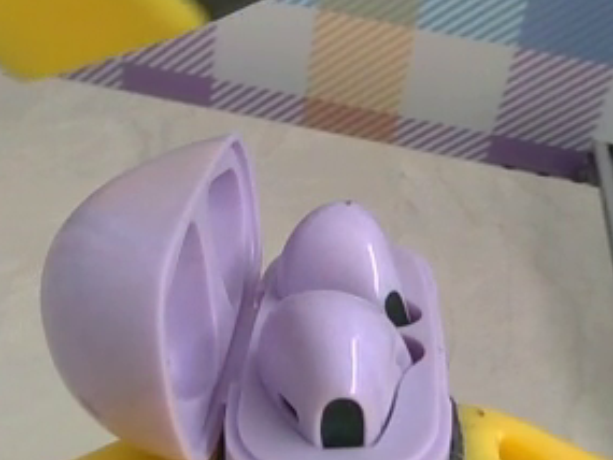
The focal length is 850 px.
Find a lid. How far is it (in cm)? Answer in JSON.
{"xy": [153, 269], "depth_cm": 6.7}
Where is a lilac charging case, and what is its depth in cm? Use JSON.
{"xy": [306, 366], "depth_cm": 7.0}
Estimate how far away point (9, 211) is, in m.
0.573
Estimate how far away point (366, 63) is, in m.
0.760
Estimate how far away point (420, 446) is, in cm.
6.8
